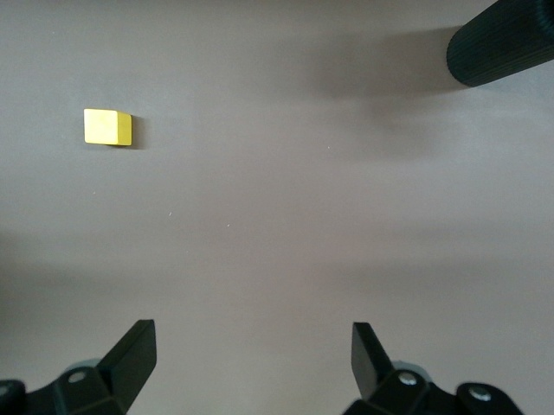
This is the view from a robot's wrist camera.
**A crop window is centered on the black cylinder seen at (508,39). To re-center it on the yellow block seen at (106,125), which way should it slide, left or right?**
Left.

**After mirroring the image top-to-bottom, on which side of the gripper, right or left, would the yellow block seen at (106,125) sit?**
Left.

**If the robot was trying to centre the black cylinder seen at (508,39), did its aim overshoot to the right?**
No.

